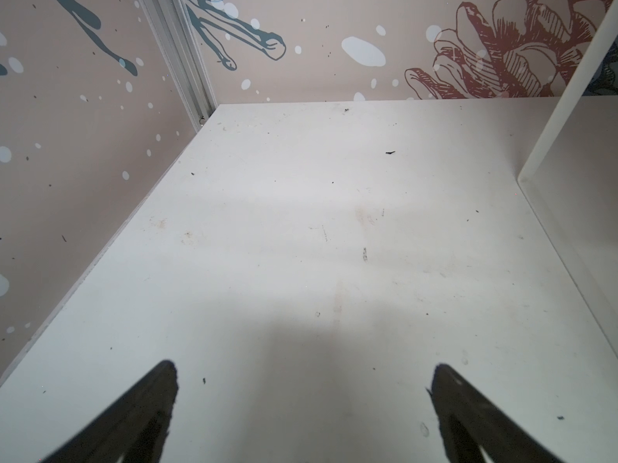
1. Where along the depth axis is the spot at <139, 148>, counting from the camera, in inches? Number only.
13.8
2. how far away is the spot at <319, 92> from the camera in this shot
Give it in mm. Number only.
415
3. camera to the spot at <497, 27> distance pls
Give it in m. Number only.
0.319
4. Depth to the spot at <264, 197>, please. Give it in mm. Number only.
271
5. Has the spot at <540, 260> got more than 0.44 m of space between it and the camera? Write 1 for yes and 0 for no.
0
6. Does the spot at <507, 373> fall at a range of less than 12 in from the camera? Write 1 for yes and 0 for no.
1
